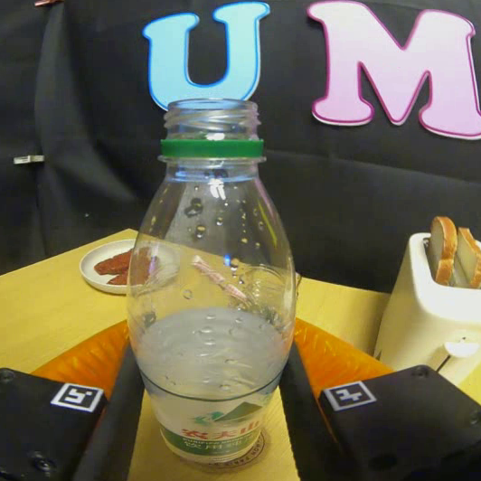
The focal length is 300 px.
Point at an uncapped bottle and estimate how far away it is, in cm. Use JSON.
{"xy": [212, 290], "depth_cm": 8.4}
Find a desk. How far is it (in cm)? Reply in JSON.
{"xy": [10, 316], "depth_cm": 36.4}
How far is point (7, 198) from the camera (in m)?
0.882
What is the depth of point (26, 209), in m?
0.951
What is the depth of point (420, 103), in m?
0.389
